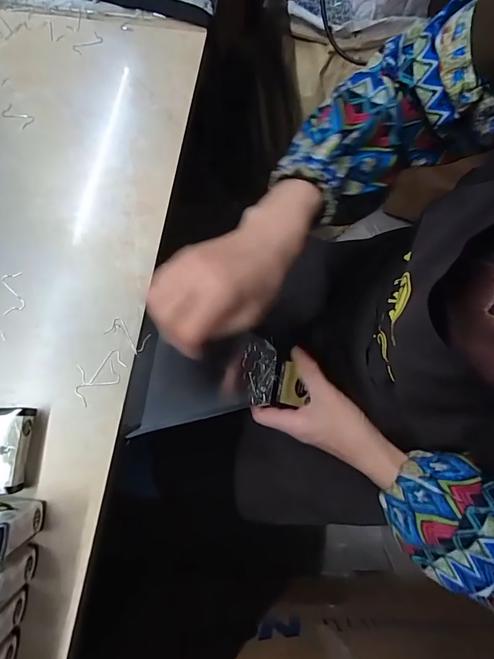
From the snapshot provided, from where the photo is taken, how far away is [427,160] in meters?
0.37

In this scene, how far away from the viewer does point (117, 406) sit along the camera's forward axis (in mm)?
291

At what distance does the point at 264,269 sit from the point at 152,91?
252mm

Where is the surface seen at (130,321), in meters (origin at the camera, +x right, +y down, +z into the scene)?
(-0.099, -0.009, 0.305)

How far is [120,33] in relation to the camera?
0.38 metres

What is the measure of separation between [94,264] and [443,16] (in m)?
0.35

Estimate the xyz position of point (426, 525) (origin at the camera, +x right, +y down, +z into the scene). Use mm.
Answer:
(136, 147, 330)

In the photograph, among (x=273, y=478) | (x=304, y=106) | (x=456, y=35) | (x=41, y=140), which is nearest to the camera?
(x=456, y=35)

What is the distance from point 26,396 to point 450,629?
61.2cm

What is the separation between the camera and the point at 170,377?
377mm

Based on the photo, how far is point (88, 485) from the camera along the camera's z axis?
0.912 ft

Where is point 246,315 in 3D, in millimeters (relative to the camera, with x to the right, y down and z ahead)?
(-2, -13, 286)

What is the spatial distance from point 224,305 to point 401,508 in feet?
0.75

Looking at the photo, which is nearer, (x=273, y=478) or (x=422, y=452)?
(x=422, y=452)

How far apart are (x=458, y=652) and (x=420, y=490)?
1.027 feet

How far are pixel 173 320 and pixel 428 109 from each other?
275 millimetres

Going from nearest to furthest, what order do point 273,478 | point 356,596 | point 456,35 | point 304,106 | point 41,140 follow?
point 456,35 < point 41,140 < point 273,478 < point 356,596 < point 304,106

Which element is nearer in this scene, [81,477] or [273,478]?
[81,477]

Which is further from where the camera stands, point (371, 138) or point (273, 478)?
point (273, 478)

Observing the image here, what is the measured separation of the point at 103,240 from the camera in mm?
320

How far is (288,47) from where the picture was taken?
0.69 metres

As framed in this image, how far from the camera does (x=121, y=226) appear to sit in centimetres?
32.4

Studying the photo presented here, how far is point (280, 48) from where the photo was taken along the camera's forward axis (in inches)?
27.31
